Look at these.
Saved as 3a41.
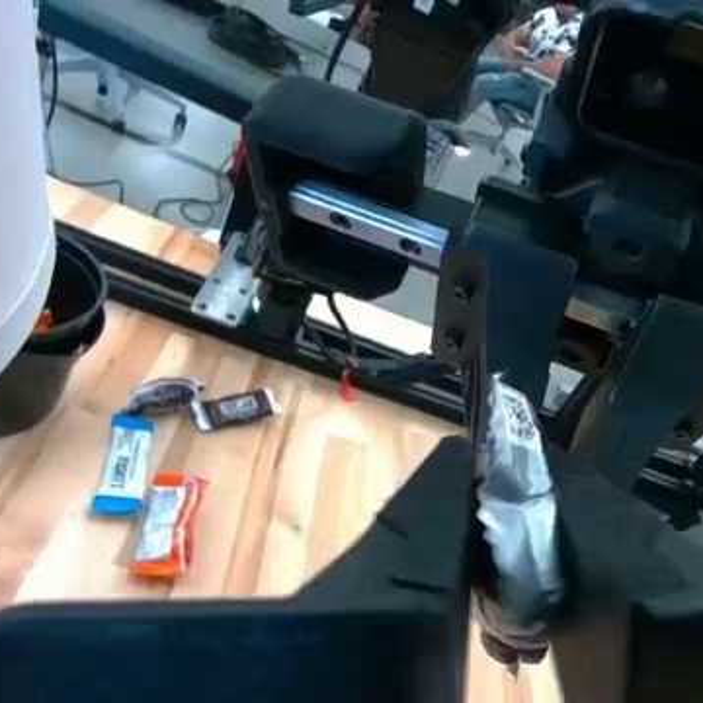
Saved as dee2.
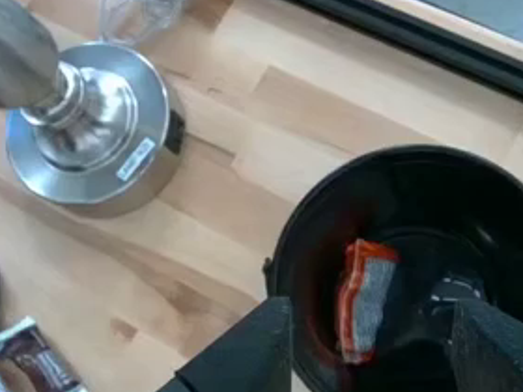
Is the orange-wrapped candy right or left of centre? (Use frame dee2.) right
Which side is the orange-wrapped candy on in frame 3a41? left
